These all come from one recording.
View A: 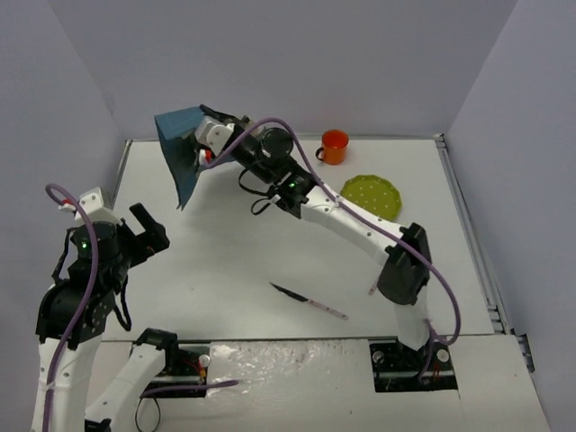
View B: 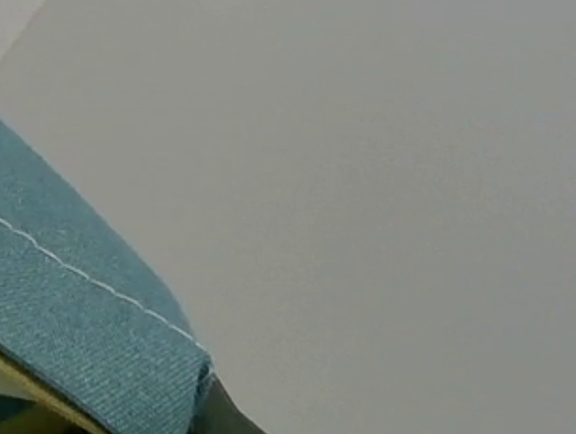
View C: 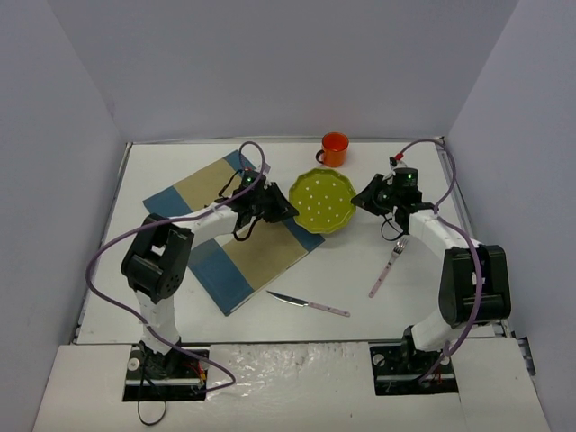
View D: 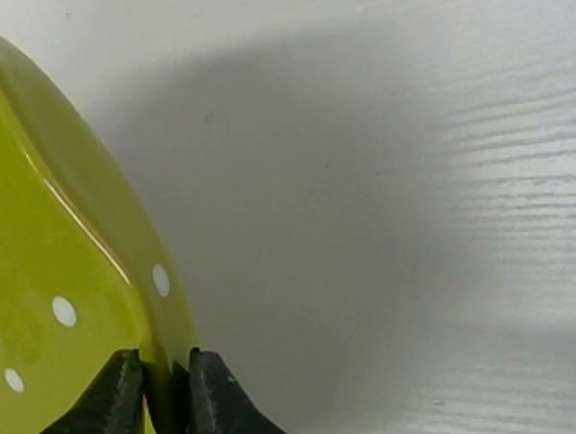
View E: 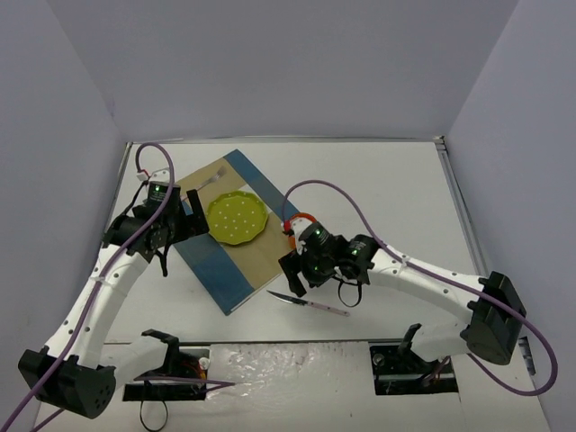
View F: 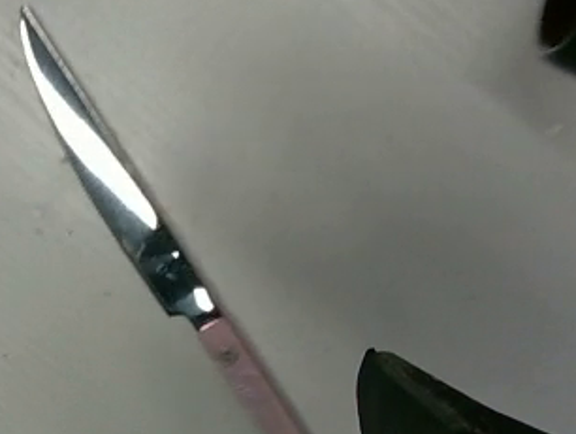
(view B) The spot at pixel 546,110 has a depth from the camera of 48.9 centimetres.
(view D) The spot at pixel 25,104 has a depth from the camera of 13.6 centimetres.
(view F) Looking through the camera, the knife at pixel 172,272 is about 25.0 centimetres away.
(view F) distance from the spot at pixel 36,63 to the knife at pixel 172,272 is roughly 8.2 centimetres
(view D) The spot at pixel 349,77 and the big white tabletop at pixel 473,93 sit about 3.9 centimetres from each other.
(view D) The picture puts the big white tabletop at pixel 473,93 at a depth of 22.6 centimetres.
